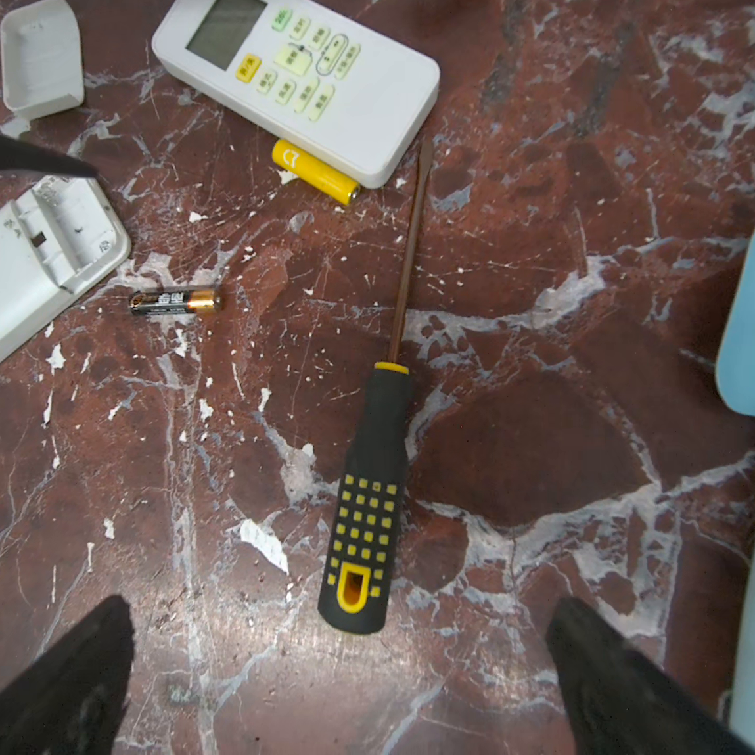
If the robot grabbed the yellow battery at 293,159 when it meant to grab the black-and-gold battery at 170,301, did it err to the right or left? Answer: right
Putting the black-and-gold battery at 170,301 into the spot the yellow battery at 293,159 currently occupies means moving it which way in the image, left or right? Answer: right
